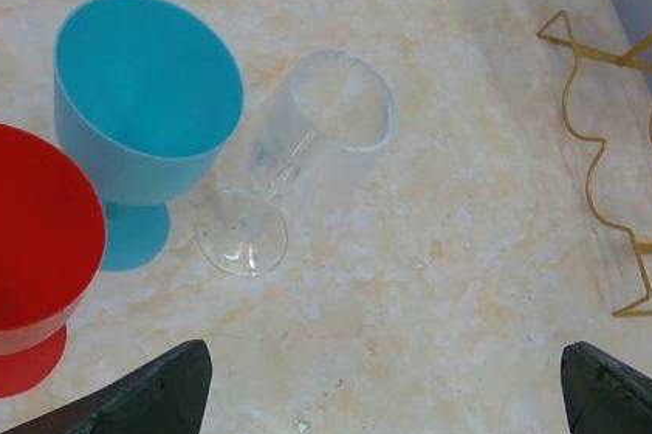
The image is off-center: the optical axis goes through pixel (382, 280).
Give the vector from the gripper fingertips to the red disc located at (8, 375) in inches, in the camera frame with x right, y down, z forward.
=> (-8.5, 1.4, 7.6)
